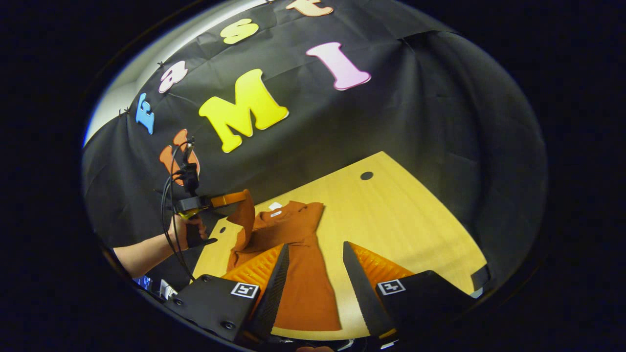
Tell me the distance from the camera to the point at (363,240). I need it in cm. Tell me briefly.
Around 41.2 centimetres.

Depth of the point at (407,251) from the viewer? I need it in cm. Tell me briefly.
Looks like 31.3 centimetres.

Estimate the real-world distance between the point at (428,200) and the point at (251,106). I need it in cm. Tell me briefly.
Around 79.0 centimetres.

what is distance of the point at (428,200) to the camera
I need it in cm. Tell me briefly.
I'd estimate 40.7 centimetres.

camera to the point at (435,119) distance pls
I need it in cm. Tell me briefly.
Its depth is about 62.1 centimetres.

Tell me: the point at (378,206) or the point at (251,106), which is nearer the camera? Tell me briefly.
The point at (378,206), by the look of it.

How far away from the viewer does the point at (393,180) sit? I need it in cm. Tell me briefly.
Roughly 56.4 centimetres from the viewpoint.

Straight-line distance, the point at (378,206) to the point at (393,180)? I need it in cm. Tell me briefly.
Approximately 15.1 centimetres.

